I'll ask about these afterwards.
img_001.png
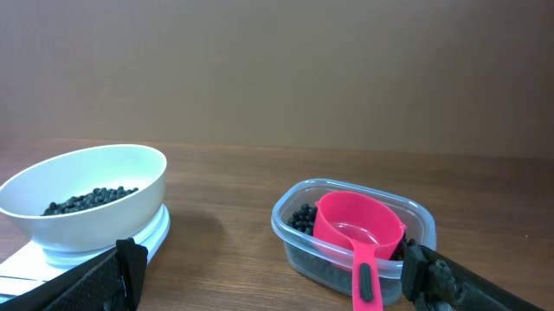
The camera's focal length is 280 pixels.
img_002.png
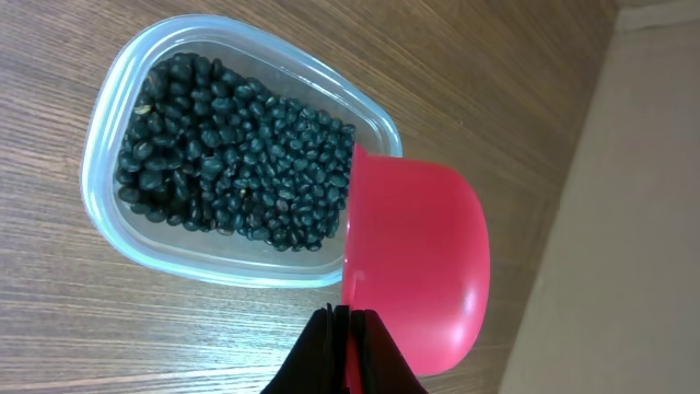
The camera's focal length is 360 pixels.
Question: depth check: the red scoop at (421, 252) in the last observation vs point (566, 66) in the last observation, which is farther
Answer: I'd go with point (566, 66) in the last observation.

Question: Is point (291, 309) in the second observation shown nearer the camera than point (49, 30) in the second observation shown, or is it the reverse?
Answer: Point (49, 30) in the second observation shown.

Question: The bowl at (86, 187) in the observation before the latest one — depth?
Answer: Roughly 0.382 metres from the viewpoint.

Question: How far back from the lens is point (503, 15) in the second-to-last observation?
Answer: 0.482 metres from the camera.

